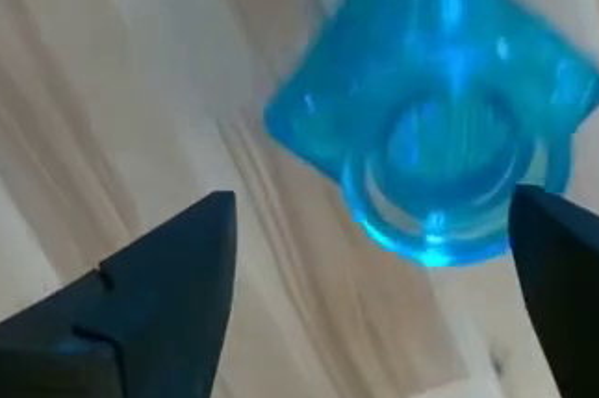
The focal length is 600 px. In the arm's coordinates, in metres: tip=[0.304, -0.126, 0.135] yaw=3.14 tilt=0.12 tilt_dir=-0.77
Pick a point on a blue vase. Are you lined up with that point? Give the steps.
Blue vase: at (438, 99)
Going straight down, the gripper lands at: (377, 157)
Gap right in the image ≈ 0.014 m
Gap up in the image ≈ 0.012 m
Image right, in the arm's axes = (cos(yaw), sin(yaw)) = (cos(3.14), sin(3.14)) = (-1.000, 0.002)
Image up, in the arm's axes = (-sin(yaw), cos(yaw)) = (-0.002, -1.000)
Move = gap right · image right + gap up · image up = 0.014 · (-1.000, 0.002) + 0.012 · (-0.002, -1.000) = (-0.014, -0.012) m
New position = tip + move = (0.304, -0.126) + (-0.014, -0.012) = (0.290, -0.138) m
Distance to move = √((-0.014)² + (-0.012)²) = 0.018 m
Lined up (within 0.02 m)? 0.018 < 0.02, so yes
